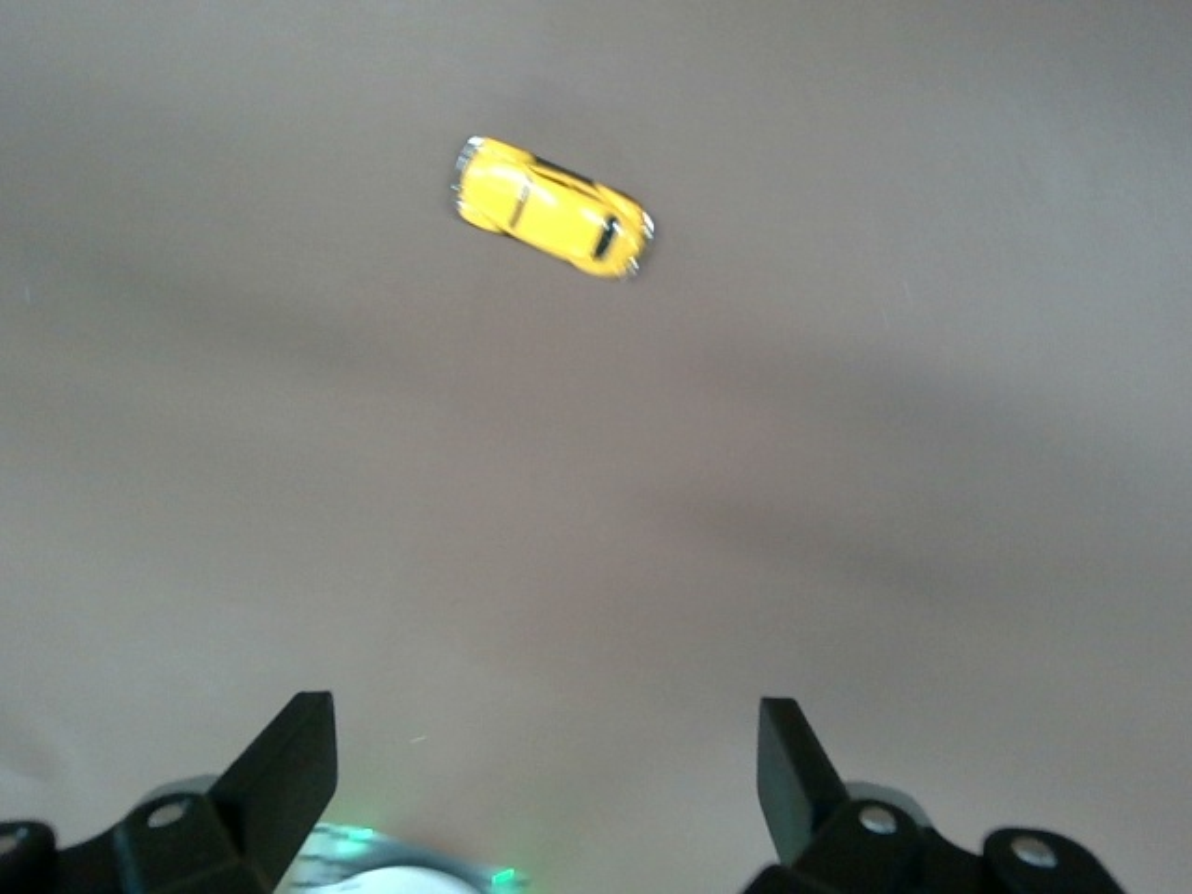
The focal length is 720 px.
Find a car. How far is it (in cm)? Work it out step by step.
Position in the image: (552, 207)
Endpoints: (534, 246), (565, 172)
Size in the image = √((565 - 534)² + (246 - 172)²) = 80 px
Actual size ≈ 4.4 cm
Distance = focal length × actual size / size in the image = 720 × 4.4 / 80 = 39.6 cm
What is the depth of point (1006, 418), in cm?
44.3
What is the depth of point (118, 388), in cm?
47.8
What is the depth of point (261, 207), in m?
0.426
